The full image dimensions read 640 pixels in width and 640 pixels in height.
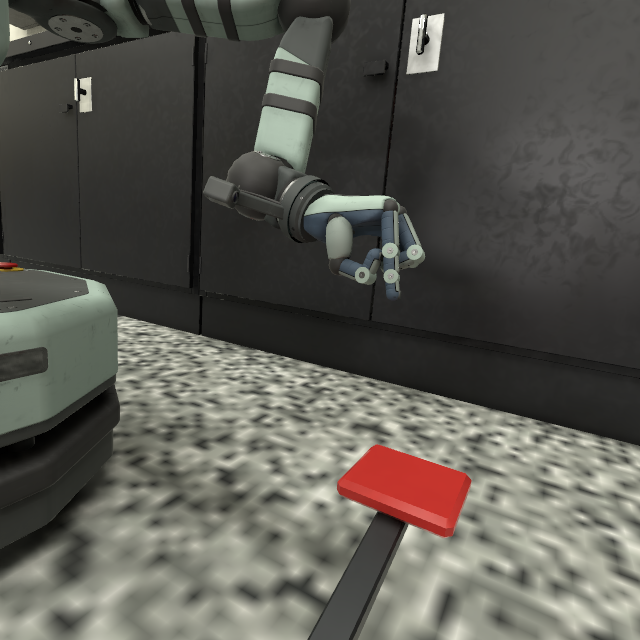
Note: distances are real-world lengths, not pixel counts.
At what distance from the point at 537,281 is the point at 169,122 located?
1.087m

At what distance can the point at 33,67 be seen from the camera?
4.966ft

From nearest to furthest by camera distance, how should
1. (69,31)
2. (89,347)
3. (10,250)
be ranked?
(89,347), (69,31), (10,250)

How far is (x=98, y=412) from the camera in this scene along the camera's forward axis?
0.497 metres

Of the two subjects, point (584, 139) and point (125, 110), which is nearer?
point (584, 139)

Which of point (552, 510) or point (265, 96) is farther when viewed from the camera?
point (552, 510)

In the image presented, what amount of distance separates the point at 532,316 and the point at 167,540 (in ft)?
2.397

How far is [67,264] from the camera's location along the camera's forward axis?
156.7 centimetres

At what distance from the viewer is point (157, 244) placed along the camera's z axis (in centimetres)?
131.1

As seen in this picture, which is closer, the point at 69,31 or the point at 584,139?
the point at 69,31

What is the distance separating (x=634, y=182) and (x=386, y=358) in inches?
22.98

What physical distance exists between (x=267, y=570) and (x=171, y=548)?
0.106m

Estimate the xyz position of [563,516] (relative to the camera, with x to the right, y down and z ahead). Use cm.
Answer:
(32.2, 26.0, 54.7)

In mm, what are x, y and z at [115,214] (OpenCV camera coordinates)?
(-688, -355, 1393)

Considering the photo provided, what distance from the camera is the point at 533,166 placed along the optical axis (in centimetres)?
78.0

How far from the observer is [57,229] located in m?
1.570

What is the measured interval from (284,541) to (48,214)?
64.65 inches

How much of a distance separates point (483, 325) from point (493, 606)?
0.560 metres

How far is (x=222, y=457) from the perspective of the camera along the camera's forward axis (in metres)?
0.619

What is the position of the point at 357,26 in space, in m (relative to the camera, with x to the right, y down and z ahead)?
(0.083, -0.646, 0.910)

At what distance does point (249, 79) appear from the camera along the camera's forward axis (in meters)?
1.065

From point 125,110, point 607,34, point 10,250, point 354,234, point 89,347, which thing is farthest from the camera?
point 10,250

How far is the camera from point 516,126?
2.578ft
